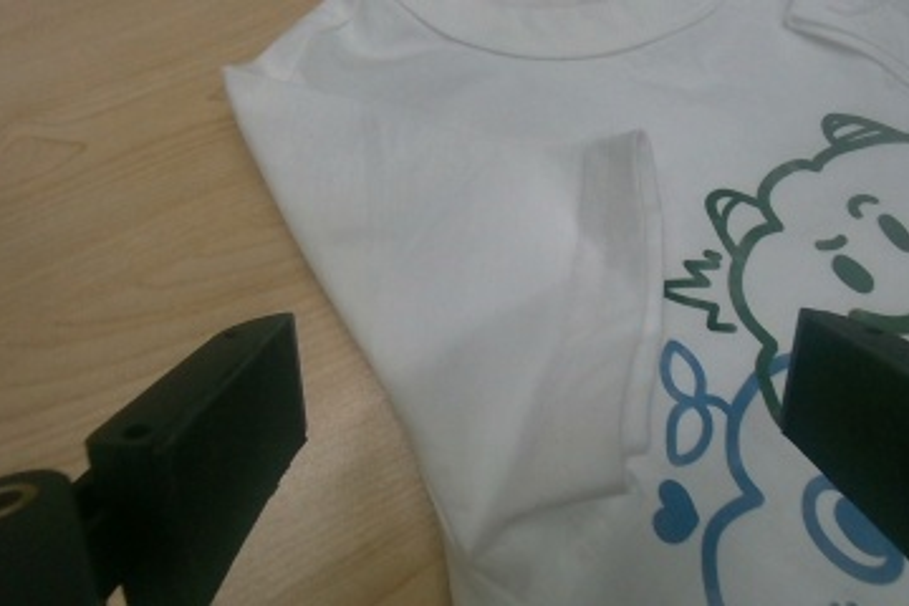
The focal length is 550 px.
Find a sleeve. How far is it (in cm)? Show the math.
Position in the image: (478, 238)
Endpoints: (347, 319), (652, 167)
Size in the image = sqrt((652 - 347)^2 + (319 - 167)^2) = 341 px
Real size: about 10.4 cm
Depth = focal length * real size / size in the image = 550 * 10.4 / 341 = 16.8 cm
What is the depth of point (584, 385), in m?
0.15
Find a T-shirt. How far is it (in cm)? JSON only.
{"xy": [587, 180], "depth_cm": 16.8}
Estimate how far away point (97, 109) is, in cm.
16.5
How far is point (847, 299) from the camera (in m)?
0.16
